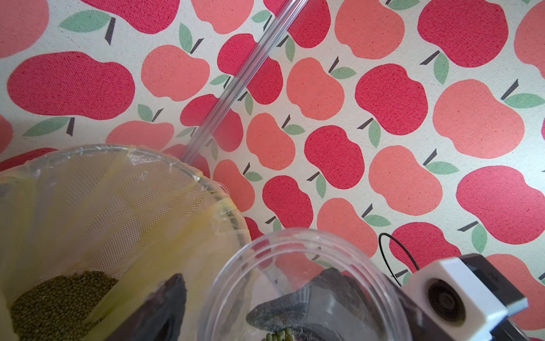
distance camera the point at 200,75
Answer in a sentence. The camera is 59.1 centimetres from the point at 200,75.
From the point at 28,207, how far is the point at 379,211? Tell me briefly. Roughly 65.1 centimetres.
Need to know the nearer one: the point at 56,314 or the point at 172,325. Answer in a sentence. The nearer one is the point at 172,325.
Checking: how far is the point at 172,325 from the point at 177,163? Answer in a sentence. I get 25.2 centimetres.
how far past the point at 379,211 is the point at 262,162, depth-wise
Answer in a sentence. Depth difference is 12.2 centimetres.
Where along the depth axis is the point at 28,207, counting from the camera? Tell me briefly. Approximately 19.5 centimetres.
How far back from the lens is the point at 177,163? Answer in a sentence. I'd say 31.2 centimetres.
